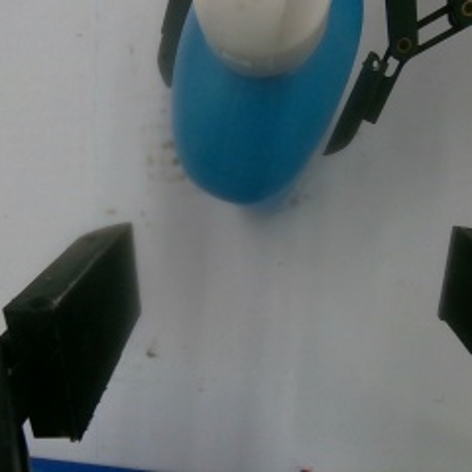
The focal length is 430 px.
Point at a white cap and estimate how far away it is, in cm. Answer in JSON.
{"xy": [264, 34], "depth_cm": 9.7}
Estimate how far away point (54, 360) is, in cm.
6.9
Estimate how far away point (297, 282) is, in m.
0.28
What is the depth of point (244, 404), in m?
0.29
